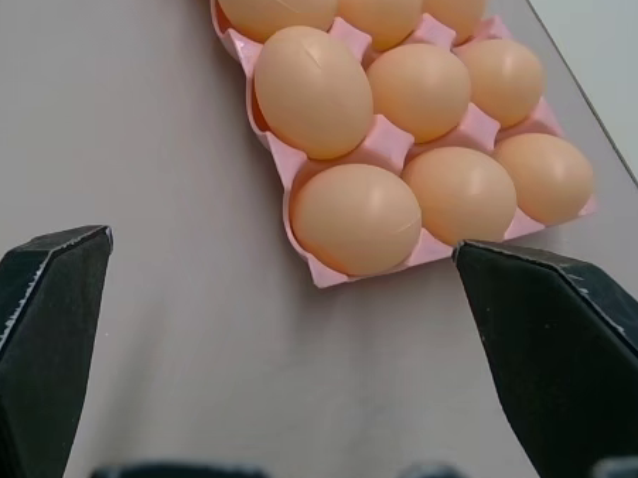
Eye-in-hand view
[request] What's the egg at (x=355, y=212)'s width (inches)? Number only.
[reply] 1.7
